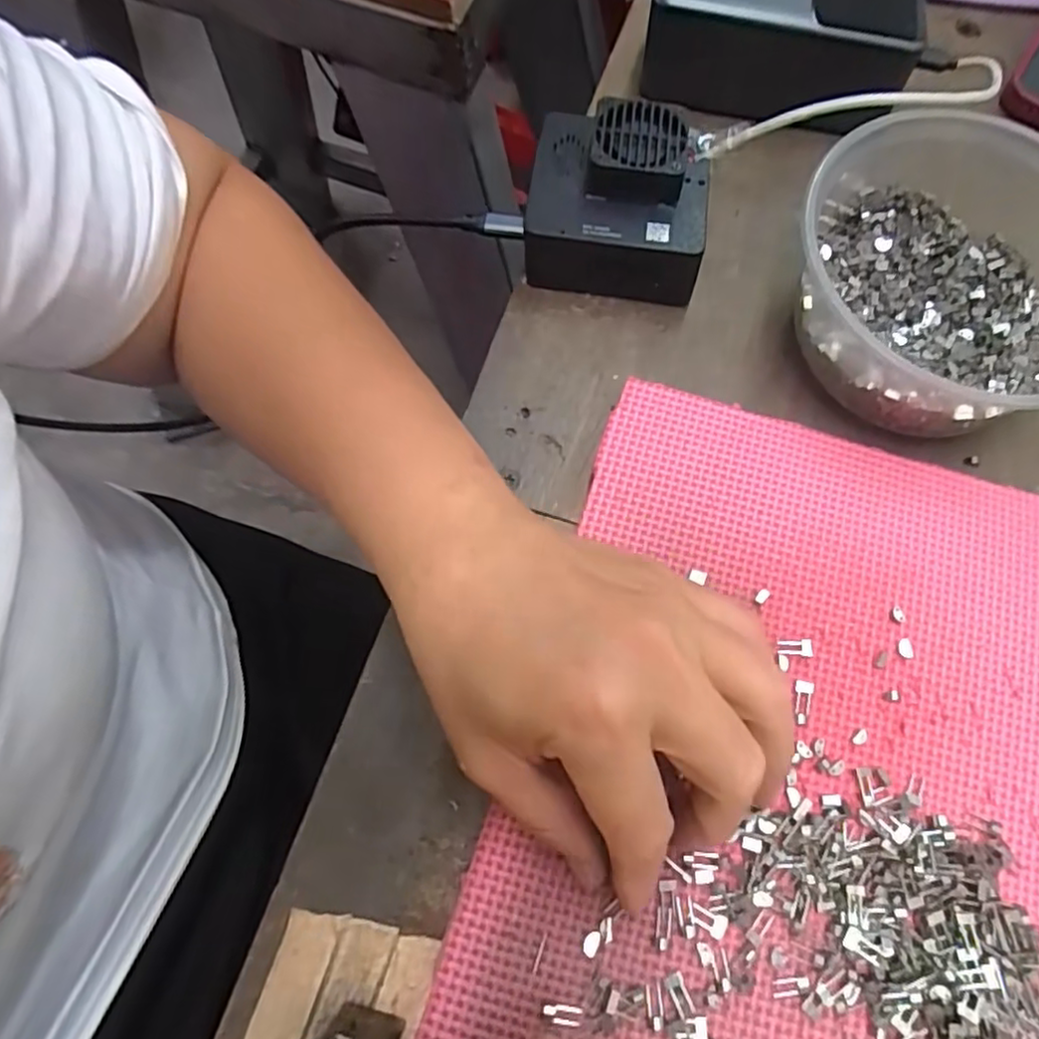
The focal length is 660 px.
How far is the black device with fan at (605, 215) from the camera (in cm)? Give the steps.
Edge pixels: (617, 98), (617, 298)
True size ≈ 9.0 cm
Size in the image = 298 − 98 = 200 px
Depth = focal length × true size ÷ size in the image = 660 × 9.0 ÷ 200 = 29.7 cm
